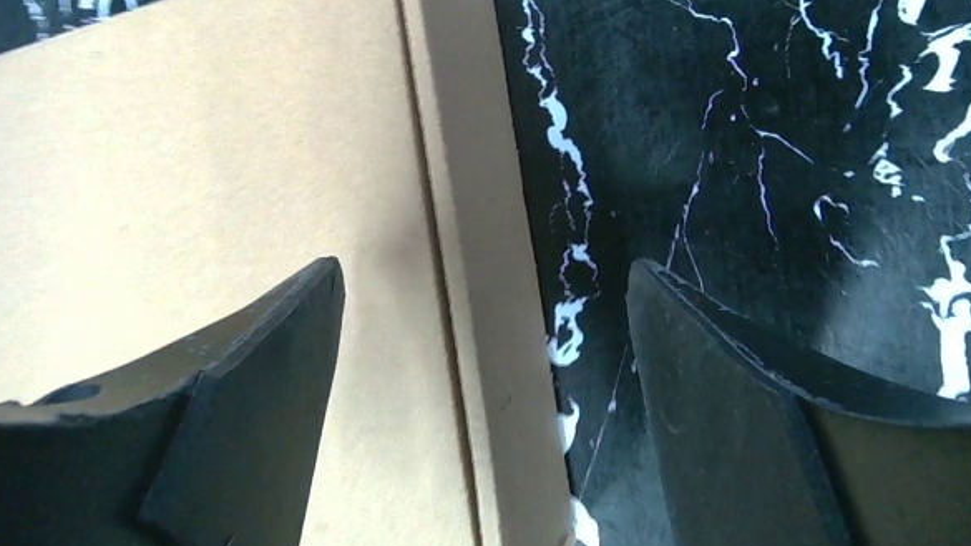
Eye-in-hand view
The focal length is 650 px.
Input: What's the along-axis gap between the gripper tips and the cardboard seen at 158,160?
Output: 45 mm.
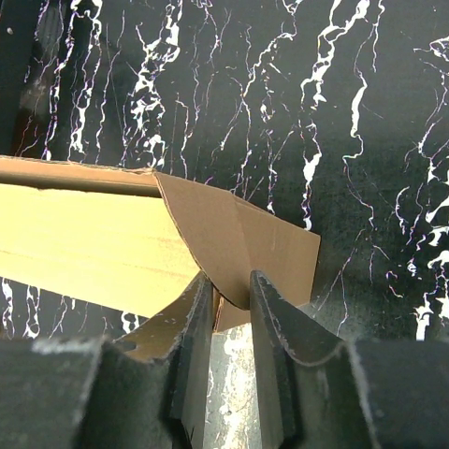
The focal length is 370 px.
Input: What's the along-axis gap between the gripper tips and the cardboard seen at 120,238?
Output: 37 mm.
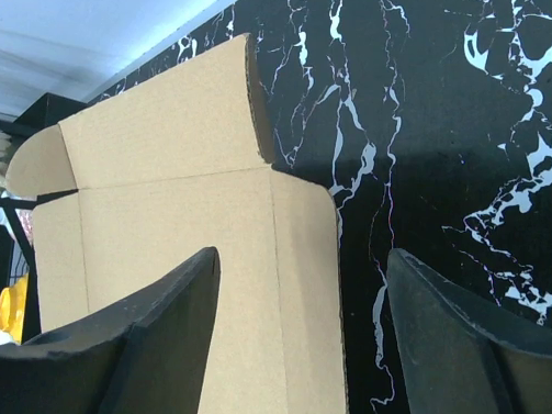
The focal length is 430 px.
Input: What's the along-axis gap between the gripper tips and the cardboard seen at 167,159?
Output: 105 mm.
